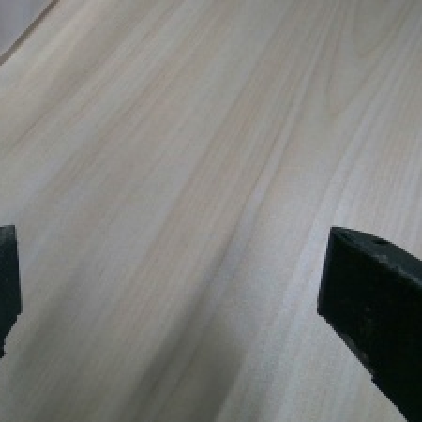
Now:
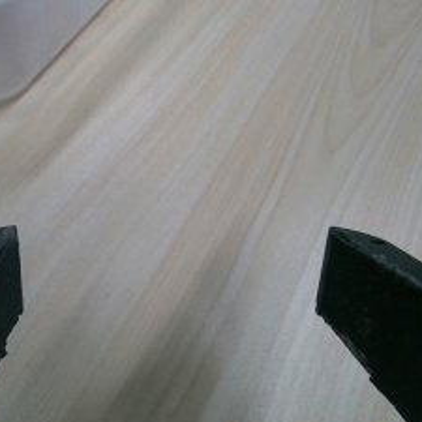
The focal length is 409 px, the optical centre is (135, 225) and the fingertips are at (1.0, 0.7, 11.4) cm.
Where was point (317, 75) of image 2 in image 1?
[319, 32]
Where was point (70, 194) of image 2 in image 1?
[59, 165]
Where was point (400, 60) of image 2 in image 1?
[405, 16]
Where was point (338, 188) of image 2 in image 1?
[341, 153]
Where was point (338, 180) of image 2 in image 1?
[341, 145]
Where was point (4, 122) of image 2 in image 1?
out of view
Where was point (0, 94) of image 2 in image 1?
out of view
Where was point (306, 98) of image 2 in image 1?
[307, 58]
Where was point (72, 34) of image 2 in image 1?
out of view
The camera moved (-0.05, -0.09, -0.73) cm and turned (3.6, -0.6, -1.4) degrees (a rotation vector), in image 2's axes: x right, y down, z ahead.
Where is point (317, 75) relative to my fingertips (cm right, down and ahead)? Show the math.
Same point in image 1: (319, 32)
Lens distortion: small
Corrected for the turn = (319, 32) rotated by (-3.6, 0.6, 1.4) degrees = (323, 66)
Disparity in y = 66 − 75 = -9 px, too small to triangulate
Estimated depth ≈ 19.2 cm
Right of the camera ≈ 8.7 cm
Down from the camera ≈ -7.1 cm
From the fingertips = (right, down, depth) − fingertips = (8.7, -7.1, 19.2) − (1.0, 0.7, 11.4) = (7.7, -7.8, 7.8) cm
Between the fingers? no
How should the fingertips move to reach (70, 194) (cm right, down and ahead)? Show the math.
Same point in image 1: (59, 165)
Lens distortion: small
Corrected for the turn = (59, 165) rotated by (-3.6, 0.6, 1.4) degrees = (65, 189)
Disparity in x = 65 − 70 = -5 px, too small to triangulate
Estimated depth ≈ 15.0 cm
Right of the camera = (x − centre x) × depth ÷ focal length = (70 − 135) × 15.0 ÷ 409 = -2.4 cm
Down from the camera = (y − centre y) × depth ÷ focal length = (194 − 225) × 15.0 ÷ 409 = -1.1 cm
From the fingertips = (right, down, depth) − fingertips = (-2.4, -1.1, 15.0) − (1.0, 0.7, 11.4) = (-3.4, -1.8, 3.6) cm
Between the fingers? no
